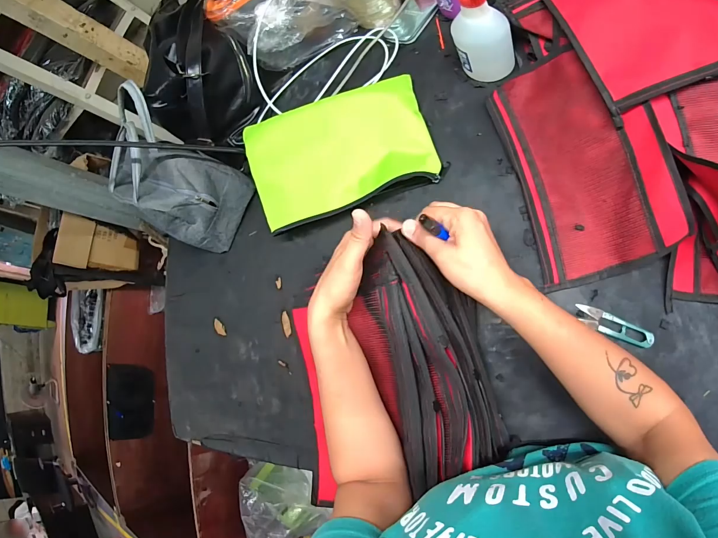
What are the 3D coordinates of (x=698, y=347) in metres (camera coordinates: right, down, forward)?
(0.392, 0.091, 0.274)

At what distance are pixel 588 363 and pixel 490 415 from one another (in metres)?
0.13

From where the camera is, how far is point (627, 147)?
0.957 feet

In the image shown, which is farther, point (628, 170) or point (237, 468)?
point (237, 468)

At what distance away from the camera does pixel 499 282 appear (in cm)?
29.5

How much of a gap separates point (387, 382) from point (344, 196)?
24.1 cm

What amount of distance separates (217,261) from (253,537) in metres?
0.89

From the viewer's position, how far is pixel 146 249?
3.469 ft

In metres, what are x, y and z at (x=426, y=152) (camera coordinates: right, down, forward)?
(0.085, -0.153, 0.450)

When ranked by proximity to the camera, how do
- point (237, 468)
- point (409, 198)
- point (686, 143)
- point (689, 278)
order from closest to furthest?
point (686, 143) < point (689, 278) < point (409, 198) < point (237, 468)

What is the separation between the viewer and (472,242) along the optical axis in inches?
11.86

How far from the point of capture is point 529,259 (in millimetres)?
389

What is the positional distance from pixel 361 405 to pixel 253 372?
0.26 metres

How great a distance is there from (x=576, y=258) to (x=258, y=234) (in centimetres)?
46.8

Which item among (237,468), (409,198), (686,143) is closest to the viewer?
(686,143)

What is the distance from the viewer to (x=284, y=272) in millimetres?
541

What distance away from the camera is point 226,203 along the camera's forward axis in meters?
0.55

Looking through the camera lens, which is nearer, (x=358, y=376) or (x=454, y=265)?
(x=454, y=265)

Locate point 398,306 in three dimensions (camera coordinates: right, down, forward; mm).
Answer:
(38, 37, 348)

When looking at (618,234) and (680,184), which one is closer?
(680,184)

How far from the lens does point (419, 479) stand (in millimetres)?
326

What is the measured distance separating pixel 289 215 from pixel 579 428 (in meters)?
0.46

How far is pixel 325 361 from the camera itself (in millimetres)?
356
